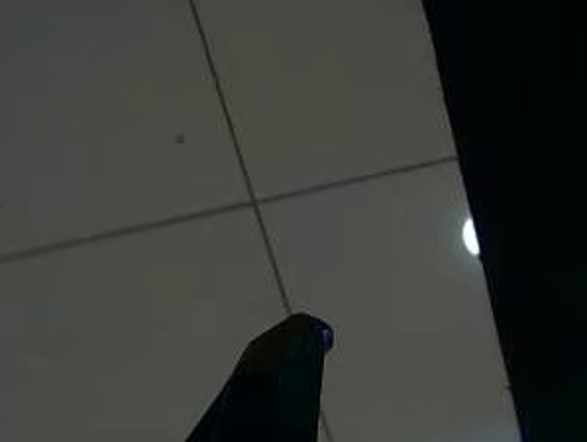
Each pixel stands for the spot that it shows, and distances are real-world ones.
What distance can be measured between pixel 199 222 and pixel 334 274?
13.7 cm

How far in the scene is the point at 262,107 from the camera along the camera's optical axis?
0.710m

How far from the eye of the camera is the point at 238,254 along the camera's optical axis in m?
0.754

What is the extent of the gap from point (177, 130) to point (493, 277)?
1.026ft

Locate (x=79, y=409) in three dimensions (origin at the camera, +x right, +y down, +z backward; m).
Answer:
(-0.215, 0.193, -0.851)

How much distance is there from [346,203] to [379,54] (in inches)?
5.18

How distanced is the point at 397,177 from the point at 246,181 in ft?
0.461

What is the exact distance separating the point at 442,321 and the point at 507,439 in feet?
0.415

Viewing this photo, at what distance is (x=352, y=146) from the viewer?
688 mm

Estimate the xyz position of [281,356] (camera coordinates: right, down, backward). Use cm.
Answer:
(-0.1, 1.5, -9.2)

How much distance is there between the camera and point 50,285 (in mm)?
841

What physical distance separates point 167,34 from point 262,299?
0.251 metres

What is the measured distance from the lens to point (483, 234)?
2.169ft

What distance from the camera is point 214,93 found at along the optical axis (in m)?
0.724

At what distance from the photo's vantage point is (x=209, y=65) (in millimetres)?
719

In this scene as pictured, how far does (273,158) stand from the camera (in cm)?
71.8

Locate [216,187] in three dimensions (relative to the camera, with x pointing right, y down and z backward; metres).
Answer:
(-0.067, -0.030, -0.747)

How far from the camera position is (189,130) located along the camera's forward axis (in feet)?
2.437
